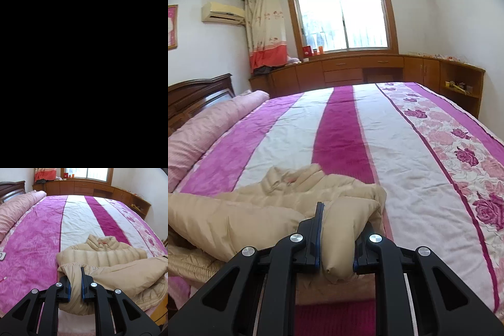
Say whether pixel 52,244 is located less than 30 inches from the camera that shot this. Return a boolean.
true

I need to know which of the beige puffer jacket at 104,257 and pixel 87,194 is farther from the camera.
pixel 87,194

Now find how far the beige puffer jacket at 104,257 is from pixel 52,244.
10.9 inches

